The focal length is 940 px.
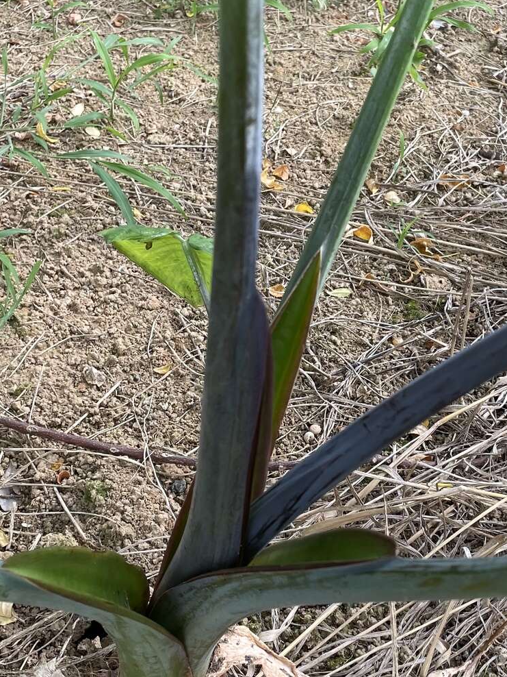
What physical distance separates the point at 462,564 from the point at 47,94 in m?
1.25

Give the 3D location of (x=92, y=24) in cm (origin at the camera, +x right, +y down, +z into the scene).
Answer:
(-30, -60, 180)

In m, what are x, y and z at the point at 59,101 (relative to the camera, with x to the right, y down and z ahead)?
(-0.33, -0.41, 1.65)

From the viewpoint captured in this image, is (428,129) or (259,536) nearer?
(259,536)

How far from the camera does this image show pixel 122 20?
1.81 meters

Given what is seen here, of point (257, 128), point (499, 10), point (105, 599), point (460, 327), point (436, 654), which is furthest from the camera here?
point (499, 10)

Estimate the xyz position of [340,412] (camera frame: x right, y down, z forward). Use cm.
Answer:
(12, 10, 124)

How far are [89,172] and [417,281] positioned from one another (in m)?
0.56

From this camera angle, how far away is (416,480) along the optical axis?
3.75ft

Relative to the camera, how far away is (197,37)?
177 cm

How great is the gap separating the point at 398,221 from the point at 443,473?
481 millimetres

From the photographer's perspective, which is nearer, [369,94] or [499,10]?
[369,94]

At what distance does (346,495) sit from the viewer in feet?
3.70

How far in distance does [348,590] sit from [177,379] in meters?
0.66

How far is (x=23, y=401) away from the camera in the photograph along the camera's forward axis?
49.1 inches

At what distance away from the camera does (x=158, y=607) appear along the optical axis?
820mm

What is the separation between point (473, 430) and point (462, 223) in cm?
41

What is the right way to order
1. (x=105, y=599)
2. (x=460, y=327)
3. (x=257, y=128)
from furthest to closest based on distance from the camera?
1. (x=460, y=327)
2. (x=105, y=599)
3. (x=257, y=128)

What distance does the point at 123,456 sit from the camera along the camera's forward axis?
1.19 metres

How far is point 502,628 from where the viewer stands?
1.01m

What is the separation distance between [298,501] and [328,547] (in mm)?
87

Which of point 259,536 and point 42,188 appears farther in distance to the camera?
point 42,188

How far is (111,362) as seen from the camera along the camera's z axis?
129cm
